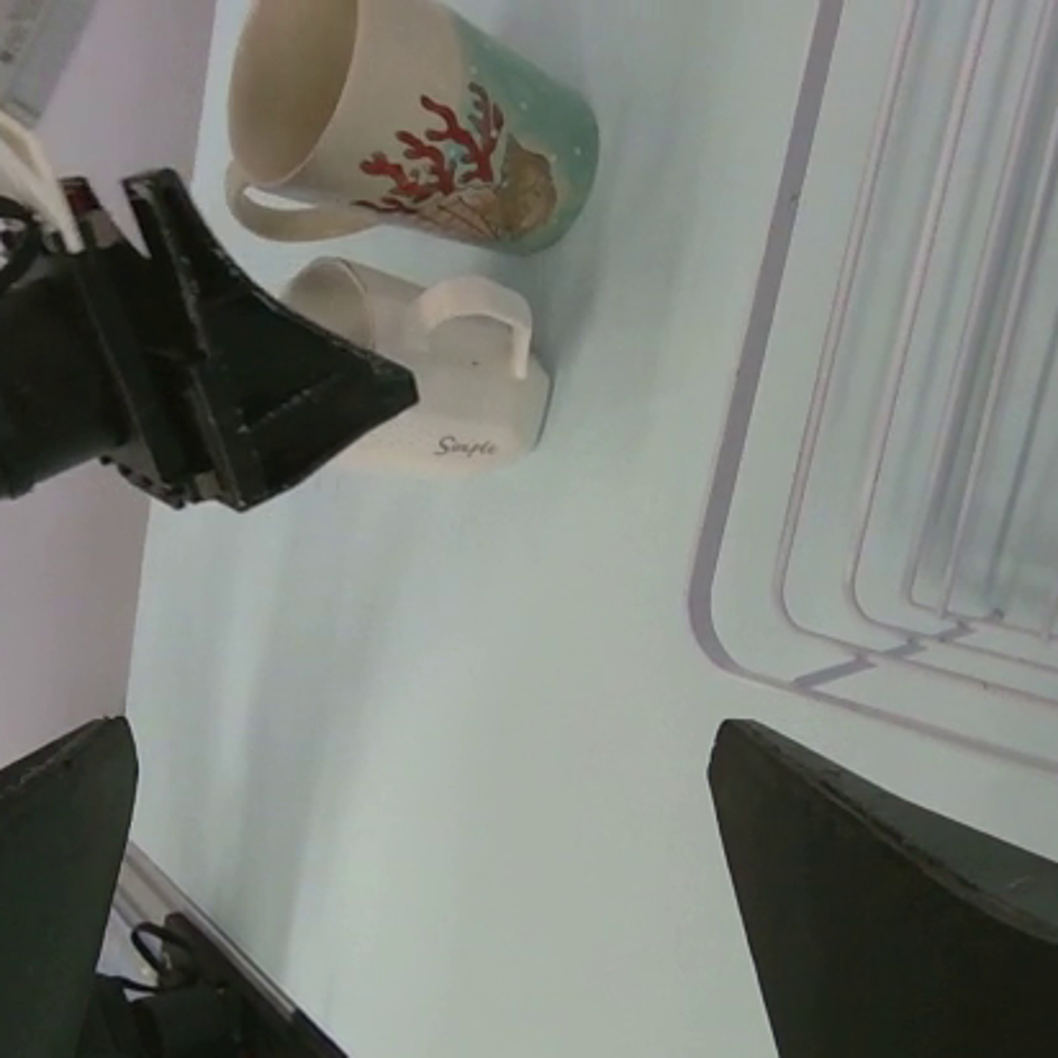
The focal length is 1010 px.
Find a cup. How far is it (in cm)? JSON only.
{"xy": [376, 109], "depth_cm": 35.5}
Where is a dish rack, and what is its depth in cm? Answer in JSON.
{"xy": [969, 540], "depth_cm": 31.8}
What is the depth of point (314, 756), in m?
0.600
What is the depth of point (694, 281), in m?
0.399
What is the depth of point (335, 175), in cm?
37.0
